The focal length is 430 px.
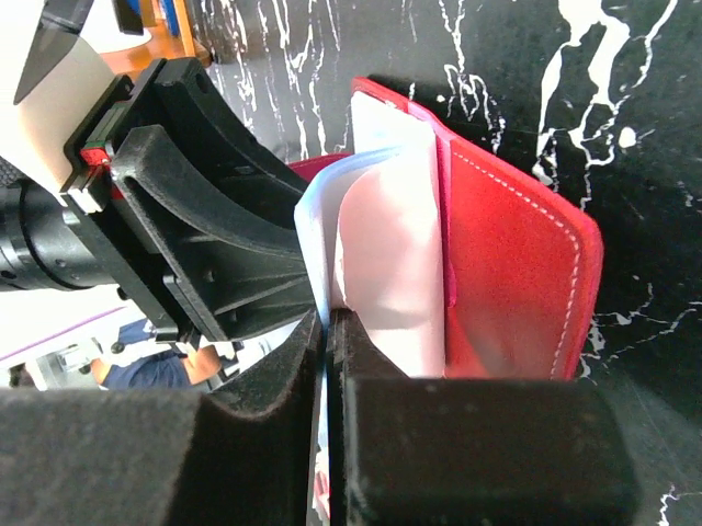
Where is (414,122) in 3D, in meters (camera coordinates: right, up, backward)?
(0.023, 0.053, -0.158)

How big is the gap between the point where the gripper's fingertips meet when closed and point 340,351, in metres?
0.047

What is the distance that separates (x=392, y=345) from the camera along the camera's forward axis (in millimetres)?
170

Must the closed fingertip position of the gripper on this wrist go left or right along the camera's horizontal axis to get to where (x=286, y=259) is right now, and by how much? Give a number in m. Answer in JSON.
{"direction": "left", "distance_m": 0.019}

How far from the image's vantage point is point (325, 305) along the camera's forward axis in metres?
0.138

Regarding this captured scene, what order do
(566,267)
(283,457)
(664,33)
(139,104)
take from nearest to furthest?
1. (283,457)
2. (664,33)
3. (566,267)
4. (139,104)

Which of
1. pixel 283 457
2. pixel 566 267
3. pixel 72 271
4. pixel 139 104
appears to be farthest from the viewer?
pixel 72 271

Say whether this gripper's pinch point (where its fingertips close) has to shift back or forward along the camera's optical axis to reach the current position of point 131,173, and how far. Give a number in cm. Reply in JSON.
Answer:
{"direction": "back", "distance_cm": 2.4}

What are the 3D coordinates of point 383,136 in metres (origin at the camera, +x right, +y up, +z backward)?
(0.013, 0.056, -0.184)

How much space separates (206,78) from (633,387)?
182mm

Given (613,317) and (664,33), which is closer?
(664,33)

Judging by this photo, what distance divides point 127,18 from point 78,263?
0.415 meters

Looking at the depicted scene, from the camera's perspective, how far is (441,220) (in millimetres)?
163

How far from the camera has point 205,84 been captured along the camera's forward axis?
0.166 metres

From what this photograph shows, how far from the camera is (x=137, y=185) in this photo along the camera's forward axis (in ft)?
0.436

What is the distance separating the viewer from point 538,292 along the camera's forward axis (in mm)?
129

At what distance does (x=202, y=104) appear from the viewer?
159mm

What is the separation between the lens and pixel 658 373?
0.119 metres

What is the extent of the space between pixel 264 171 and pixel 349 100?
0.239 feet

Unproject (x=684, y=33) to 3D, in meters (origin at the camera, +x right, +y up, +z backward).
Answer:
(0.068, 0.048, -0.088)

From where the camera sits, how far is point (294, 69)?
271 mm

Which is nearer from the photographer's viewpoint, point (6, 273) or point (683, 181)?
point (683, 181)

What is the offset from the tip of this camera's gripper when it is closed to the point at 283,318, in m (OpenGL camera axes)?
(-0.024, -0.007, -0.051)

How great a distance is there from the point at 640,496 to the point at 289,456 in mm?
54

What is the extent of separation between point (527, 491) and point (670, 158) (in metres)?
0.100

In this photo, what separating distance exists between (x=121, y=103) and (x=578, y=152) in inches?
5.75

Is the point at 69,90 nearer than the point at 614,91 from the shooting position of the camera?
No
